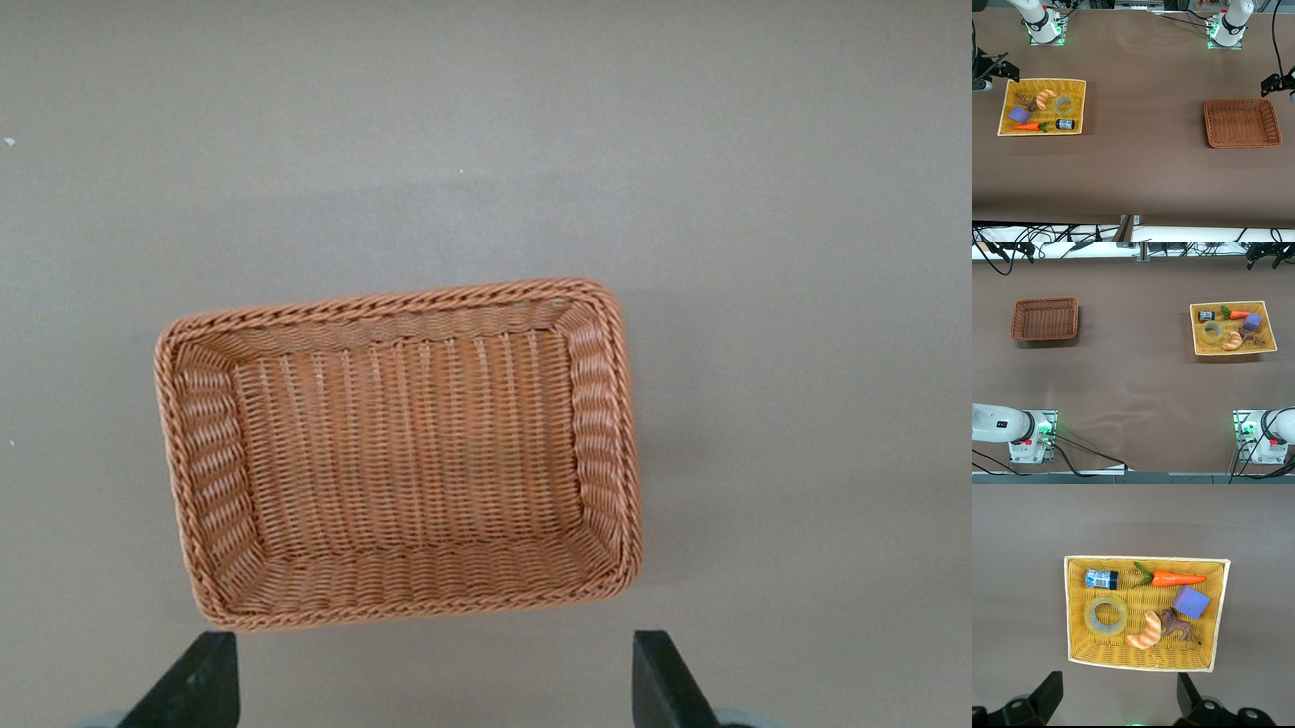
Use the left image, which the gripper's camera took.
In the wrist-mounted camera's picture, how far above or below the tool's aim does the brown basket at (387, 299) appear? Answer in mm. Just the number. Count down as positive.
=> -101
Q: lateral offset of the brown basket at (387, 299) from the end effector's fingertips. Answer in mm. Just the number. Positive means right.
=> -57
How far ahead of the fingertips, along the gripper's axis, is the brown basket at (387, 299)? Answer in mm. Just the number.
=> 328
